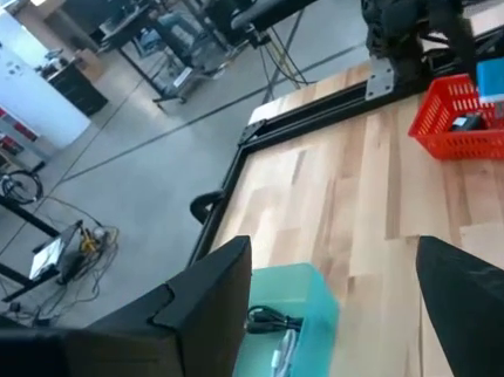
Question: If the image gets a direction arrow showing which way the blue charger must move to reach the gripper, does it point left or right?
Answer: left

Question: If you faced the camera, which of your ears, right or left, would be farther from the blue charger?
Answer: right

